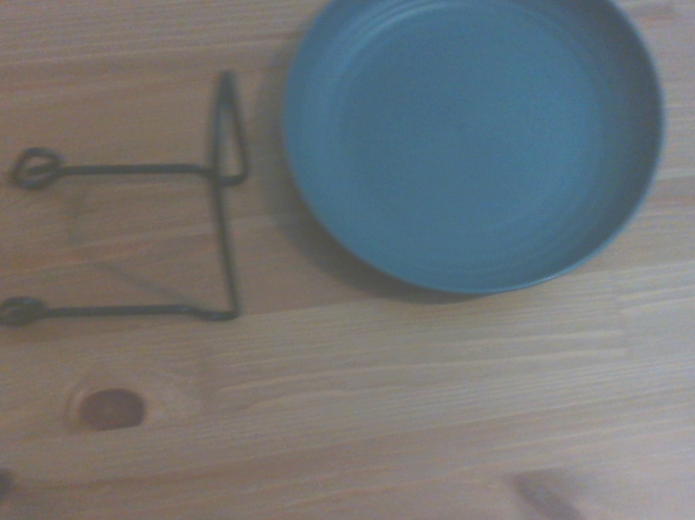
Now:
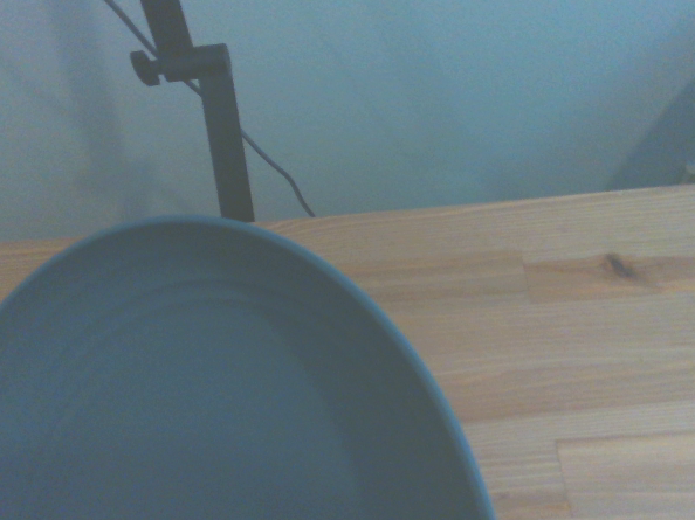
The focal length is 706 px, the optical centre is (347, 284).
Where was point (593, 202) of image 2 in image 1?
out of view
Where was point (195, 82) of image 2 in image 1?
out of view
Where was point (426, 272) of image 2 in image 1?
out of view
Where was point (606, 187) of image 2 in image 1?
out of view
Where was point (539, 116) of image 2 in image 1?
out of view
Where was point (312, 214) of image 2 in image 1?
out of view
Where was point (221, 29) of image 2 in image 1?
out of view
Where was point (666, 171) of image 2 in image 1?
out of view
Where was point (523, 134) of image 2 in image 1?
out of view
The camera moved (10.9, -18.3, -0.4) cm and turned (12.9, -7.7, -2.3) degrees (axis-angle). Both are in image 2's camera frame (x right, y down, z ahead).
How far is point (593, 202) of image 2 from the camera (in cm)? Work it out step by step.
In image 1: out of view, so can't triangulate
Estimated depth ≈ 51.7 cm
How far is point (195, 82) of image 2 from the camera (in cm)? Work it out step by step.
In image 1: out of view, so can't triangulate
Estimated depth ≈ 76.9 cm
